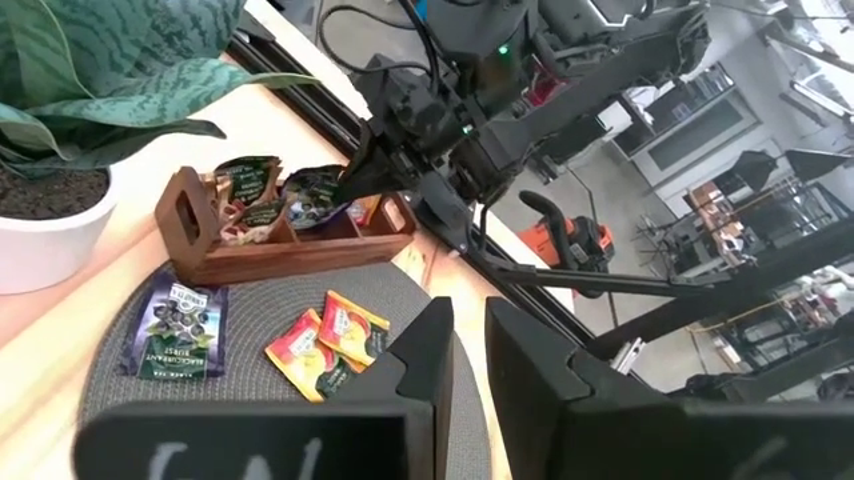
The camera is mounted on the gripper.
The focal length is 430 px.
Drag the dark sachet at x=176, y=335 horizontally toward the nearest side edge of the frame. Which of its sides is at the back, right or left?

Right

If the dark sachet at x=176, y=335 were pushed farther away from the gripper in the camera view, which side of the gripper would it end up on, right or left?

Left

